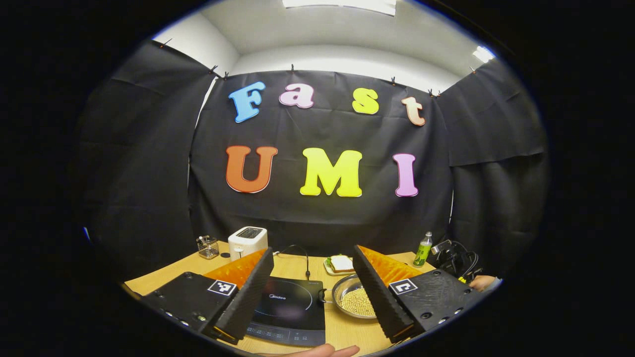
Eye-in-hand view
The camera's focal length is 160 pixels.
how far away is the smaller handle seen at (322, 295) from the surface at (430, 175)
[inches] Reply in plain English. I'd say 38.4 in.
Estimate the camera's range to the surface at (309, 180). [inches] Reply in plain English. Depth: 33.5 in.
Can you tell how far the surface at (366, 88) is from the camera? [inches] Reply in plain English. Estimated at 37.2 in.
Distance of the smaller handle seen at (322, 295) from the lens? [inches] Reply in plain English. 13.2 in, roughly.
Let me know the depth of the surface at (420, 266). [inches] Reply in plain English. Roughly 19.2 in from the viewpoint.
